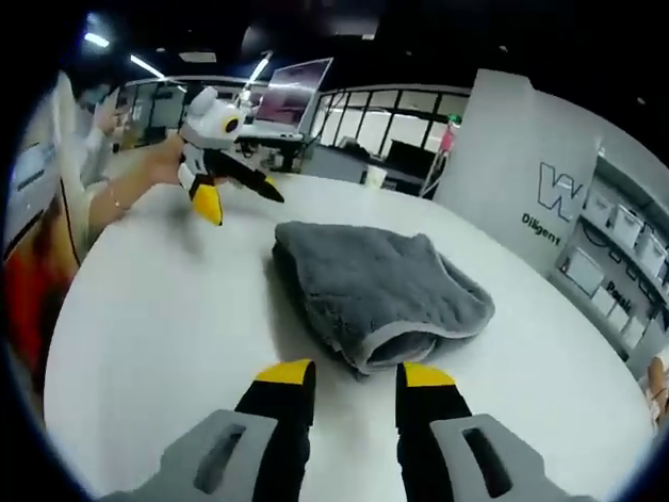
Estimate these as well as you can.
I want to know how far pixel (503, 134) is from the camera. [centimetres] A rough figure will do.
177 cm.

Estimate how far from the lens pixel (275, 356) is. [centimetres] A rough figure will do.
15 cm.

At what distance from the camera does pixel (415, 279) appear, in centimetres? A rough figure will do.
22 cm.

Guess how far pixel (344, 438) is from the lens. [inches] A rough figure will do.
4 in.

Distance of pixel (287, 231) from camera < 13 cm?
Nope.

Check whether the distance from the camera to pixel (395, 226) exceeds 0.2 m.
Yep.

